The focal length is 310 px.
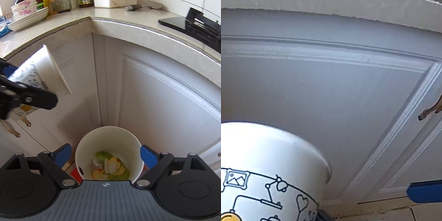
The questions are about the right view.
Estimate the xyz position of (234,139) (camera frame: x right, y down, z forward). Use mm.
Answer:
(-38, 11, 118)

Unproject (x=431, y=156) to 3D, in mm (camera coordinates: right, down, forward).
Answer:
(285, 119, 840)

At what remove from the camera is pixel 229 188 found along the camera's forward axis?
0.354ft

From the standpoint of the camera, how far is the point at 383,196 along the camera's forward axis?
38.29 inches

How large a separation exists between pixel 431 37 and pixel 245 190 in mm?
430

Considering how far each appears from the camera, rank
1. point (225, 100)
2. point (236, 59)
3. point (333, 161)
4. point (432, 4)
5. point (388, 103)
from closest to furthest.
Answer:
point (432, 4)
point (236, 59)
point (225, 100)
point (388, 103)
point (333, 161)

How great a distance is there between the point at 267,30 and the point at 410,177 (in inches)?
27.07

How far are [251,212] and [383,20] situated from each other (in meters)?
0.315

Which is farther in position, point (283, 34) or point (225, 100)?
point (225, 100)

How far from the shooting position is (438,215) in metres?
1.187

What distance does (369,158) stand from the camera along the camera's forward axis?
73.0cm

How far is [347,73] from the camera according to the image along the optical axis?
1.599ft

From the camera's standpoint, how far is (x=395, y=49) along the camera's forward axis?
46.9cm

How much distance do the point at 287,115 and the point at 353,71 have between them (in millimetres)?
138

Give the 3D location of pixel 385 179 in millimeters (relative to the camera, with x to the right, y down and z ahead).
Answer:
(158, 189, 866)

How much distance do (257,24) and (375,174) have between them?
55.0 centimetres

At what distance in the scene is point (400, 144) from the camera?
2.348 feet

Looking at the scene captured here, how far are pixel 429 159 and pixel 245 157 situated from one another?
0.814m

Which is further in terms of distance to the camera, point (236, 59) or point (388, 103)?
point (388, 103)

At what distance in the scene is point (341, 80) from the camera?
0.494 meters

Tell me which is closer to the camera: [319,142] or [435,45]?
[435,45]

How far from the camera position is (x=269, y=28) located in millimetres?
381

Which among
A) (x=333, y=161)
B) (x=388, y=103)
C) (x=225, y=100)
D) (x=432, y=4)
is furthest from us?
(x=333, y=161)
